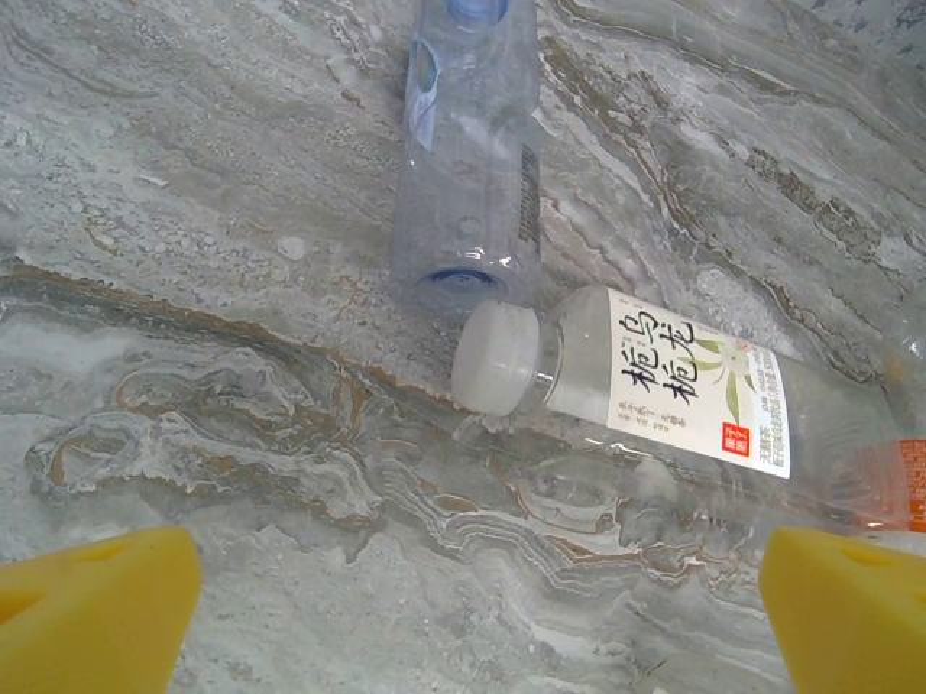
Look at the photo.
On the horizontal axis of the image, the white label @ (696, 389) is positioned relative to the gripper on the right.
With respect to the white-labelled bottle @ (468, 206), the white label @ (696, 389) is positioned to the right in the frame.
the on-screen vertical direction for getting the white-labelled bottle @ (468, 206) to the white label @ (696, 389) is down
